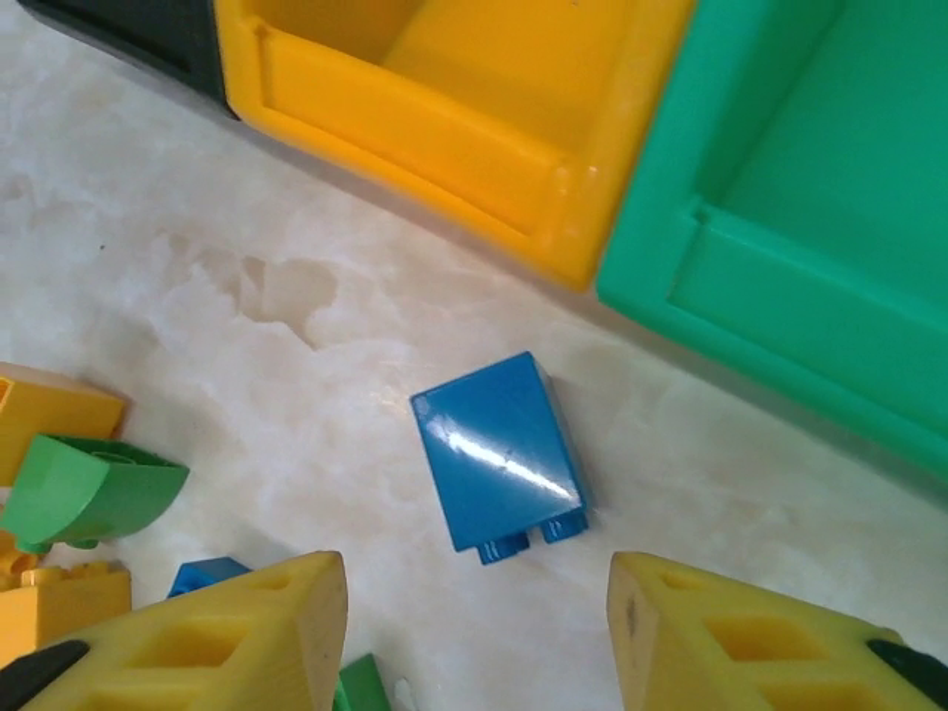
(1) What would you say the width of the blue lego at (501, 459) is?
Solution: About 33mm across.
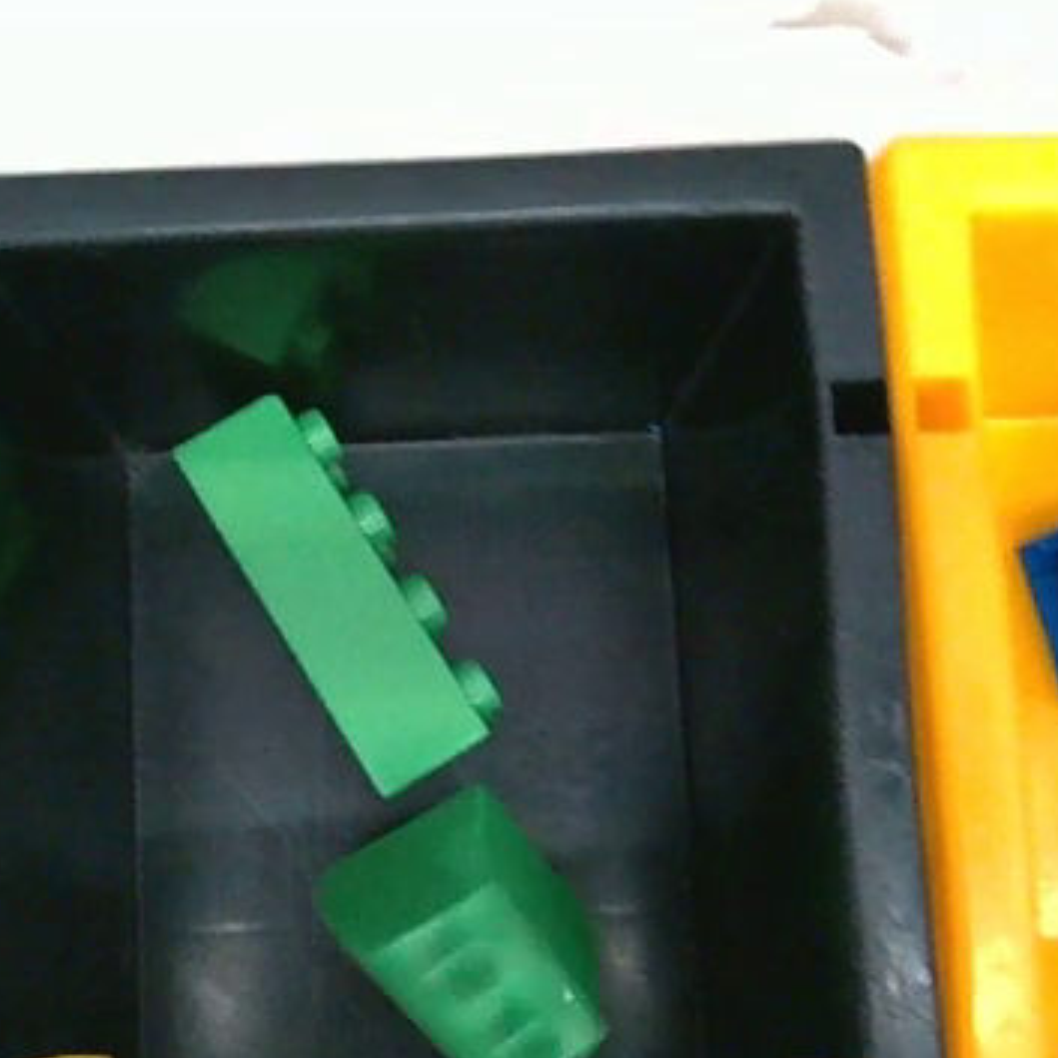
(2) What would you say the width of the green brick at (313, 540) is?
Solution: About 22mm across.
